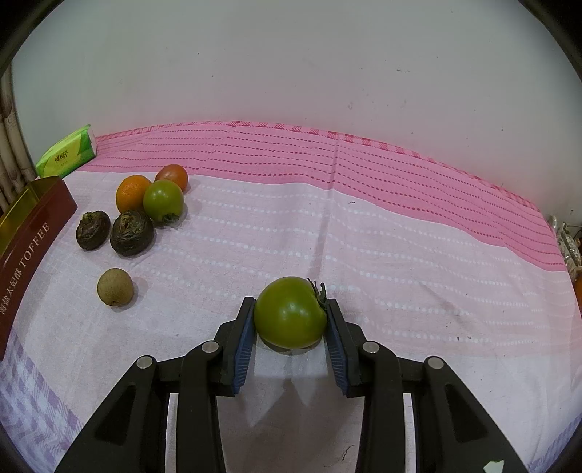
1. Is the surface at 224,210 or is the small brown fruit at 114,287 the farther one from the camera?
surface at 224,210
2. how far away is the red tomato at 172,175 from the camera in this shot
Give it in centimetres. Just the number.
17.5
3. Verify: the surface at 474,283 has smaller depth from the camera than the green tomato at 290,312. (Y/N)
N
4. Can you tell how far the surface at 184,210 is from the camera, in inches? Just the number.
7.1
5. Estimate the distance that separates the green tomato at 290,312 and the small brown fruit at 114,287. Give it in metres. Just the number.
0.111
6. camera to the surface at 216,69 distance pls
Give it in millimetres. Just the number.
248
